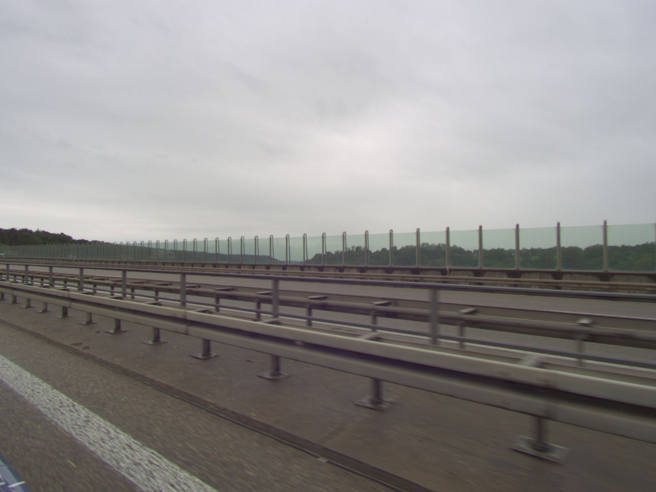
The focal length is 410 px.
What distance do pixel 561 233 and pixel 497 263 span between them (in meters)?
3.55

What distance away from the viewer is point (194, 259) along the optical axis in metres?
43.4

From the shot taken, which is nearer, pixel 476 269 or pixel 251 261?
pixel 476 269

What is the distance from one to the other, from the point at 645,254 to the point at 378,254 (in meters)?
14.5

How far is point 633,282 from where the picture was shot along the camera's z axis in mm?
20004

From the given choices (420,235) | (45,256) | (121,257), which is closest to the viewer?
(420,235)

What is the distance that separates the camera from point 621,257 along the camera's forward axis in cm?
2044

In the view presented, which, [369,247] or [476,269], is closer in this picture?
[476,269]

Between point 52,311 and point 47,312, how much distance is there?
114 millimetres

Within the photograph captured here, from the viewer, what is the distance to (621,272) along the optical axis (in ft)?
66.9

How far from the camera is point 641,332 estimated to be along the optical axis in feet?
14.1

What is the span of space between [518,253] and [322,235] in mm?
14100

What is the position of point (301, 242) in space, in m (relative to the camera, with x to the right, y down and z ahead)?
(-2.17, -0.31, 33.50)

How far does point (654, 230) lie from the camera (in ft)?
64.7

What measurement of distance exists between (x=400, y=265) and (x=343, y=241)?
499cm

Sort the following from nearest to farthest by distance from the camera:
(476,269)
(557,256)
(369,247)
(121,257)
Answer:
(557,256) → (476,269) → (369,247) → (121,257)

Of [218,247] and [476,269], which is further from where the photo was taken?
[218,247]

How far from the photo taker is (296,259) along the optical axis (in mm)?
33824

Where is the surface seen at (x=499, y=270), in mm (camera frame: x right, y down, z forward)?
(9717, 1340, 23824)

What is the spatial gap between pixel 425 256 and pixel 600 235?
30.5ft

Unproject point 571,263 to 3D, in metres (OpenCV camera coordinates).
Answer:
(12.48, 0.85, 21.71)

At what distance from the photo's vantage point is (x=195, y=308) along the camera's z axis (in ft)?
39.9

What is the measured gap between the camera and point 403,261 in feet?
91.0
